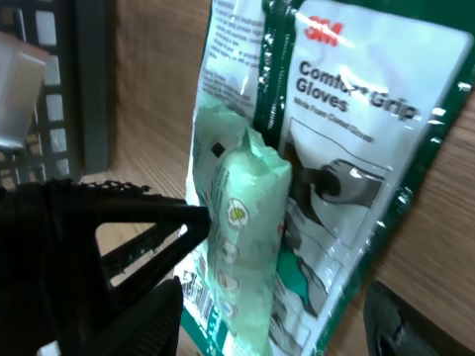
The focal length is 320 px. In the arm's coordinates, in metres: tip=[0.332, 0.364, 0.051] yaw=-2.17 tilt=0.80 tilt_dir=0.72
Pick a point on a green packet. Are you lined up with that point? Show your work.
Green packet: pixel (369, 68)
Where the gripper would land if lowered straight down: (365, 241)
Offset right in the image ≈ -0.002 m
Offset up in the image ≈ 0.067 m
Image right, in the arm's axes = (cos(yaw), sin(yaw)) = (cos(-2.17), sin(-2.17)) = (-0.564, -0.826)
Image up, in the arm's axes = (-sin(yaw), cos(yaw)) = (0.826, -0.564)
Move = offset right × image right + offset up × image up = -0.002 × (-0.564, -0.826) + 0.067 × (0.826, -0.564) = (0.056, -0.036) m
Goal = tip + move = (0.332, 0.364) + (0.056, -0.036) = (0.388, 0.328) m
Length of the move = √(0.056² + (-0.036)²) = 0.067 m
Lined up (within 0.02 m)? 0.067 ≥ 0.02, so no
